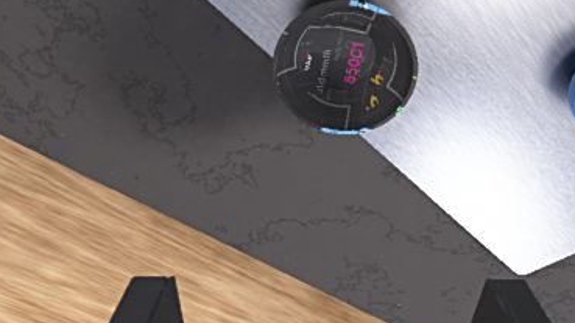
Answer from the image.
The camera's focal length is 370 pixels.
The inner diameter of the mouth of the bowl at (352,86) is 9.1 centimetres.
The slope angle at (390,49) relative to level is 49 deg.
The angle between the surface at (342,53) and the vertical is 90 deg.
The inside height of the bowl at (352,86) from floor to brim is 3.2 centimetres.
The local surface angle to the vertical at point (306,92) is 37 deg.
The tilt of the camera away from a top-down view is 40 deg.
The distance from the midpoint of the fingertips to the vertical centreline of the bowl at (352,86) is 0.5 centimetres.
